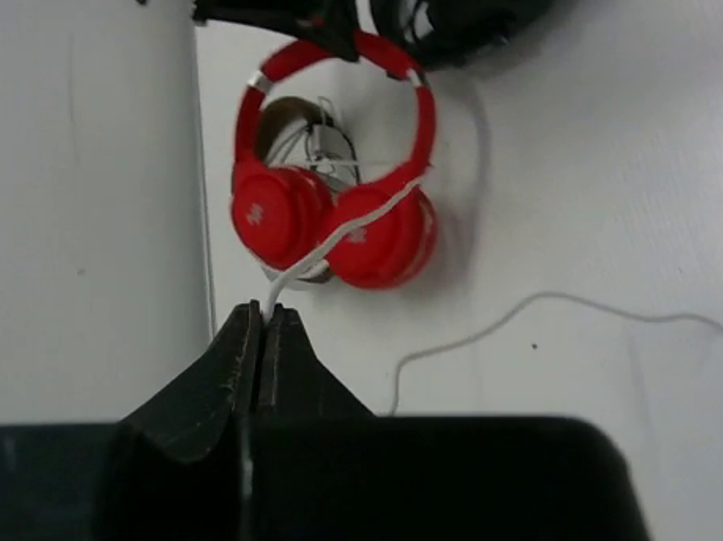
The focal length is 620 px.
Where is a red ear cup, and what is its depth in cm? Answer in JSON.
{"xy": [282, 206], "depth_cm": 45.2}
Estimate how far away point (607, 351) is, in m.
0.394
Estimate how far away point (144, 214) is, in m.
0.769
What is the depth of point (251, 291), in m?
0.687
